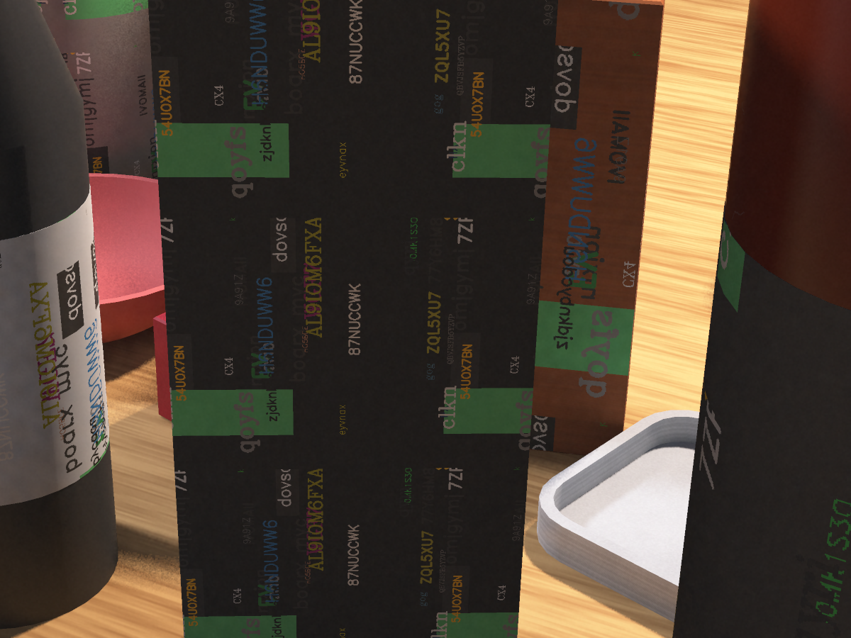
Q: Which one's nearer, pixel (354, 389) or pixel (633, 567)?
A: pixel (354, 389)
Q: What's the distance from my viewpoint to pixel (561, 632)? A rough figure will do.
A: around 45cm
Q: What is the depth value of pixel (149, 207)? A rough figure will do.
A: around 64cm
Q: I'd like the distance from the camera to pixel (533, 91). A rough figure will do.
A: around 31cm
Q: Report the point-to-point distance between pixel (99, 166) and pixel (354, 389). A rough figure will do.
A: around 34cm
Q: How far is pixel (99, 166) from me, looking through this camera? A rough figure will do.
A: around 65cm
